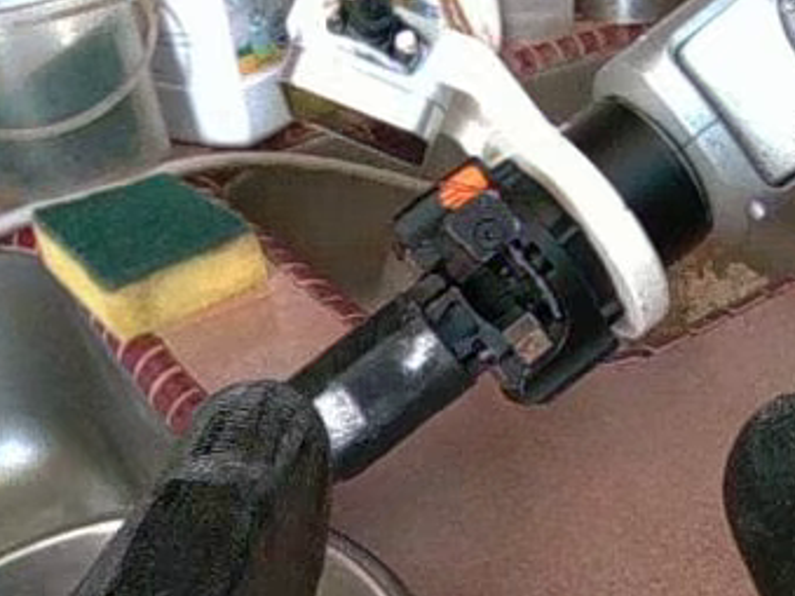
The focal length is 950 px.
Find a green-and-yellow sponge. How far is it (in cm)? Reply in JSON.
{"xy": [151, 254], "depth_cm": 38.4}
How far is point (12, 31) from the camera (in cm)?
44.4
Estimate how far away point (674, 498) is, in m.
0.268
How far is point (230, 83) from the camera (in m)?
0.525
